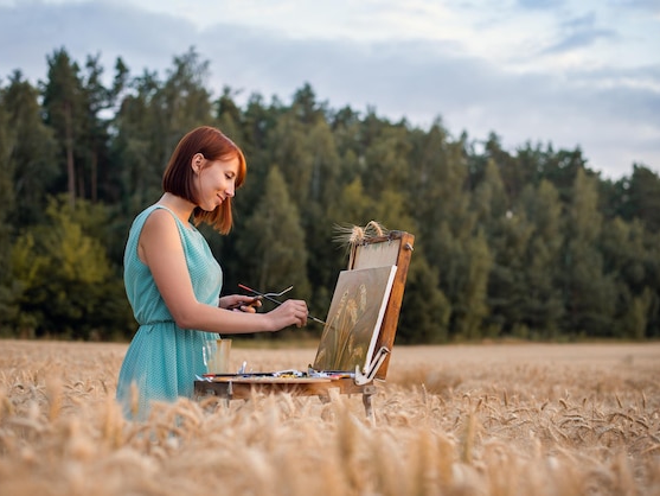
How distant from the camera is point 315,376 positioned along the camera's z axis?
507 cm

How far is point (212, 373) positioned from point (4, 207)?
46.7 metres

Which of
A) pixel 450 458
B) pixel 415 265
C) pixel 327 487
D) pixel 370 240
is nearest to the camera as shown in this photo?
pixel 327 487

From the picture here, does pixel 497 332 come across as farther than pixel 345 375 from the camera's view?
Yes

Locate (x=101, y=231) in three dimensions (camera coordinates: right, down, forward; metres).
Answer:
(-15.57, -1.09, 59.93)

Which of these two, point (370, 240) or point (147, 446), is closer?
point (147, 446)

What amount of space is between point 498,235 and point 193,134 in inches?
2945

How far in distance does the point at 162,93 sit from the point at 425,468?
54012 millimetres

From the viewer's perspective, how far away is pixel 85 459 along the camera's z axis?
9.06ft

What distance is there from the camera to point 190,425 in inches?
150

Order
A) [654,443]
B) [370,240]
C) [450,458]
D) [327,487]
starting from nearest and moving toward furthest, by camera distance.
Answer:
[327,487] < [450,458] < [654,443] < [370,240]

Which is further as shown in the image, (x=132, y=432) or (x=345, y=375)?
(x=345, y=375)

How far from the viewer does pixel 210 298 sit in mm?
5420

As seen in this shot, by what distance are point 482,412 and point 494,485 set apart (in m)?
3.53

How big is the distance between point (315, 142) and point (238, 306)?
58934mm

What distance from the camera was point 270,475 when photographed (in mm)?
2733

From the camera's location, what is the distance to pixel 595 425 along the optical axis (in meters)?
6.13

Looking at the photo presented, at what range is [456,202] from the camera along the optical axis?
6953 centimetres

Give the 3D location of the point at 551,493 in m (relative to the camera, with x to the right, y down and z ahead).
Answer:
(0.77, 0.85, 3.06)

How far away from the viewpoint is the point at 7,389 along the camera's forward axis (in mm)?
6355

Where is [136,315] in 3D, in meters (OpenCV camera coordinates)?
(-1.19, 0.41, 5.44)

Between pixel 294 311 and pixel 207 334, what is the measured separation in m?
0.90

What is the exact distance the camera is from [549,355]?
131 feet
